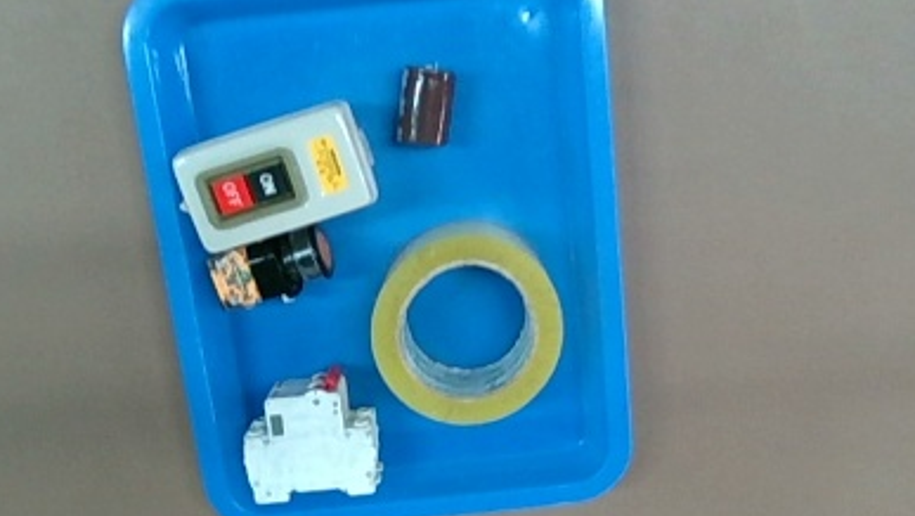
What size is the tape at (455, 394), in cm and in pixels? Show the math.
Real span ≈ 11.8 cm
Edges: (466, 223), (466, 424)
Apparent span = 424 - 223 = 201 px
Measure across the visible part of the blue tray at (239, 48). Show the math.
Real span ≈ 26.1 cm
Edges: (165, 261), (616, 213)
Apparent span = √((616 - 165)² + (261 - 213)²) = 454 px
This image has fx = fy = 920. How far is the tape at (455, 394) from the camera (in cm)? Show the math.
Depth = focal length × real span / apparent span = 920 × 11.8 / 201 = 54.0 cm
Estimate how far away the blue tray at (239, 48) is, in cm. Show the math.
Depth = focal length × real span / apparent span = 920 × 26.1 / 454 = 52.9 cm
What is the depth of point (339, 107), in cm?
49.1
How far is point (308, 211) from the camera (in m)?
0.50
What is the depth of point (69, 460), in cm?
58.6
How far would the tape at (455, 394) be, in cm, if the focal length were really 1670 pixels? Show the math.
Depth = focal length × real span / apparent span = 1670 × 11.8 / 201 = 98.0 cm
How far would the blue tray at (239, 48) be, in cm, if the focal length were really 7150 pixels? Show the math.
Depth = focal length × real span / apparent span = 7150 × 26.1 / 454 = 411.0 cm
